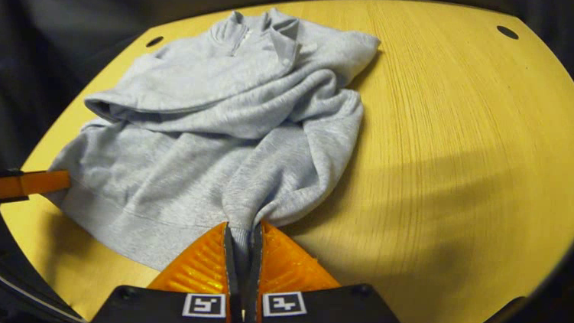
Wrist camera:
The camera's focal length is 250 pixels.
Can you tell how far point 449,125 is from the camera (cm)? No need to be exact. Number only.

22

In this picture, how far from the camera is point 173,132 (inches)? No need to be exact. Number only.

10

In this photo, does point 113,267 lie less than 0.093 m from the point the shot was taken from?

no

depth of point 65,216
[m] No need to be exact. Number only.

0.23

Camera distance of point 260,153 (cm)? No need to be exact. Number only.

21

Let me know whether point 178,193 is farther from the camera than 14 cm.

yes

